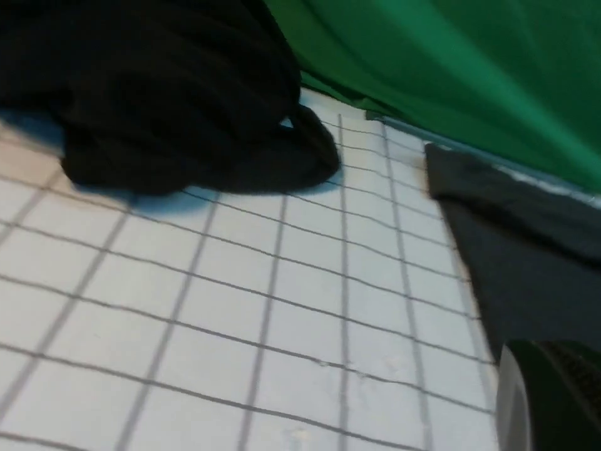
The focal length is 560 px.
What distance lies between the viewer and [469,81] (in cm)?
60.0

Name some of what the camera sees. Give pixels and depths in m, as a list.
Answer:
- tablecloth [243,300]: 0.320 m

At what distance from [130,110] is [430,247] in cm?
24.0

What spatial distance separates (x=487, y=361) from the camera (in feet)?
1.17

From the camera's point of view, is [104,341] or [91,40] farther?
[91,40]

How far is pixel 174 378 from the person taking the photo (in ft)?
0.86

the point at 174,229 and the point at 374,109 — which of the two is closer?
the point at 174,229

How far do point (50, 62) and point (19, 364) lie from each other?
20.0 cm

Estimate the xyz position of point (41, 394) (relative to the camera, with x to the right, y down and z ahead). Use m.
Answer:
(-0.104, 0.068, 0.235)

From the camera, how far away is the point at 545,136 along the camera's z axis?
2.059 feet

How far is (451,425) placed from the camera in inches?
12.17

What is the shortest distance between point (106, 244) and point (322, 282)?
129mm

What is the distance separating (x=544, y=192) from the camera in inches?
23.00

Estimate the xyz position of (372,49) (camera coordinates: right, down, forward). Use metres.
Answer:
(0.076, -0.185, 0.594)

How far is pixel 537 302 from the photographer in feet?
1.38

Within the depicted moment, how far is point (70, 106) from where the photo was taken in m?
0.34

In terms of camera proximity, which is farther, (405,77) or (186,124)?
(405,77)

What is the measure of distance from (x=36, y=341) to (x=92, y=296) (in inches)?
1.46
